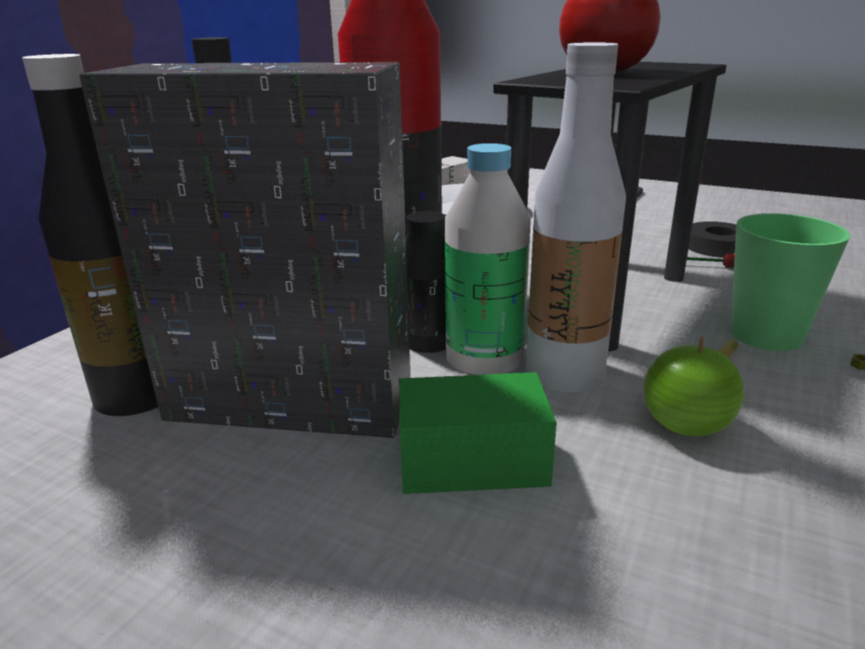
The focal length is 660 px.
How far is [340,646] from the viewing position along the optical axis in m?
0.29

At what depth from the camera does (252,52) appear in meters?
1.02

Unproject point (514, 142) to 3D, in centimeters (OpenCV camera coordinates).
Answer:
(6.4, -14.1, 50.9)

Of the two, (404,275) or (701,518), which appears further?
(404,275)

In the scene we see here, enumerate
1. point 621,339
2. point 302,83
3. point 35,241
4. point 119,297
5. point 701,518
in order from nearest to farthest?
point 302,83, point 701,518, point 119,297, point 621,339, point 35,241

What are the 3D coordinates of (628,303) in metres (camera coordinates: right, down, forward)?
(0.182, -0.019, 0.612)

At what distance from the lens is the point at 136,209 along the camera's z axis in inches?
15.08

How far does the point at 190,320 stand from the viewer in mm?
412

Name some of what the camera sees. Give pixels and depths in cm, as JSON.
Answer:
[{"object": "bottle", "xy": [486, 267], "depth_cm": 46.1}, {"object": "cup", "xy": [781, 276], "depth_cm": 49.3}]

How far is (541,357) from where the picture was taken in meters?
0.47

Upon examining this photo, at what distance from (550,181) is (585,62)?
2.90 inches

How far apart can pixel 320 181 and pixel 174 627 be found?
0.23 metres

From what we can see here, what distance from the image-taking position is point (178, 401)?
0.44m

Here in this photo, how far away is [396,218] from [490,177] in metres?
0.09

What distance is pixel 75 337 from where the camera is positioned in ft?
1.44

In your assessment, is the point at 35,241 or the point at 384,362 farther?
the point at 35,241

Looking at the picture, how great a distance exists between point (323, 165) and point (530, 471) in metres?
0.21

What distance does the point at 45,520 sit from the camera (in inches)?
14.41
